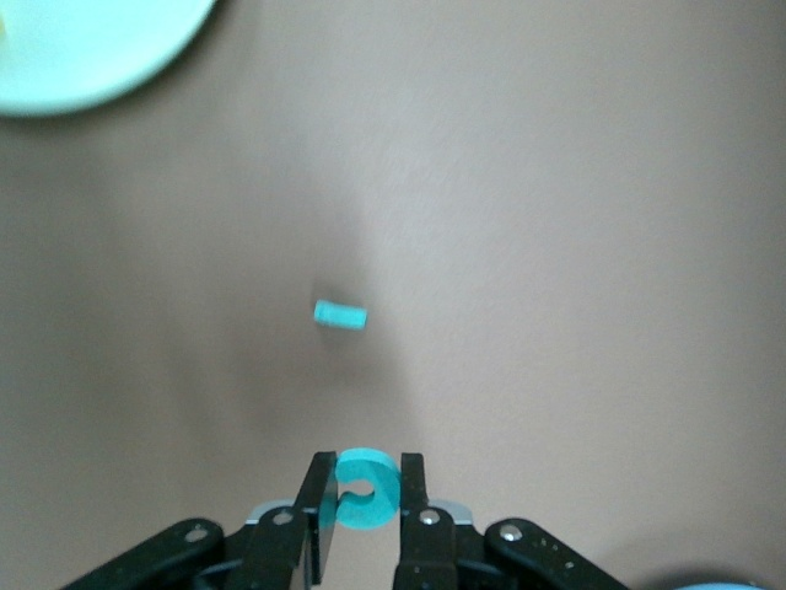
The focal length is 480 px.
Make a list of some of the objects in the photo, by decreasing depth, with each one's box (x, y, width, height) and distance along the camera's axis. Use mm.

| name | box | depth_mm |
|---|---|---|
| light blue round object | [0, 0, 214, 116] | 220 |
| light blue round object | [335, 449, 65, 81] | 152 |

